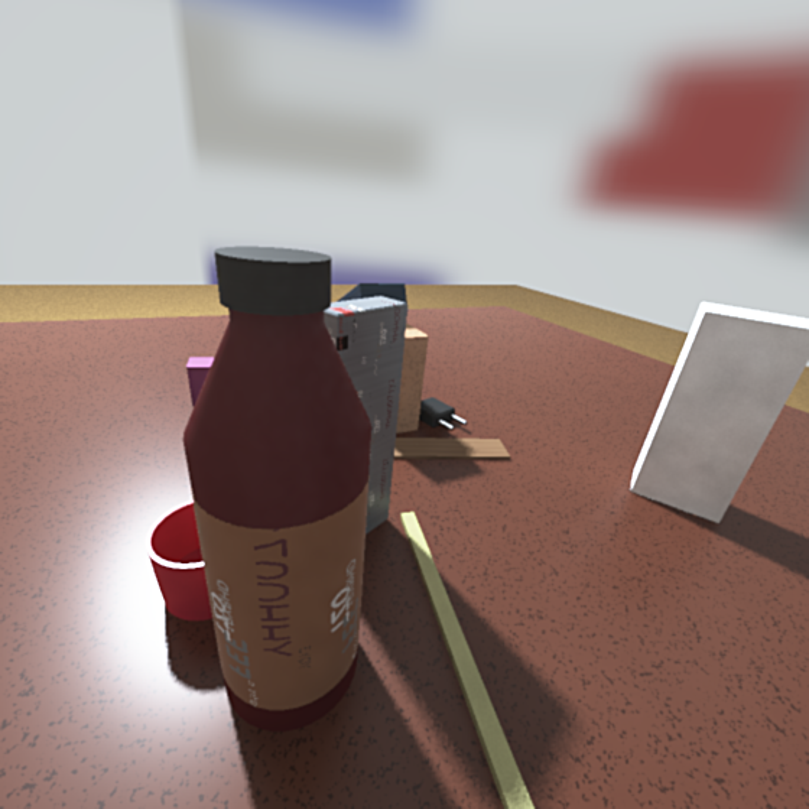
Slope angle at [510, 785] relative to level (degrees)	1
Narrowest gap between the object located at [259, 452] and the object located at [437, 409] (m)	0.20
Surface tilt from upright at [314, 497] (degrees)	0
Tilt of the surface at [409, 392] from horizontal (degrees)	90
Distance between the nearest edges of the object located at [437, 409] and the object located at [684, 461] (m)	0.15
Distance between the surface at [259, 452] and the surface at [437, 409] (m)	0.30
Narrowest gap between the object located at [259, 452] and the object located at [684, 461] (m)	0.25
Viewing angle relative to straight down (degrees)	64
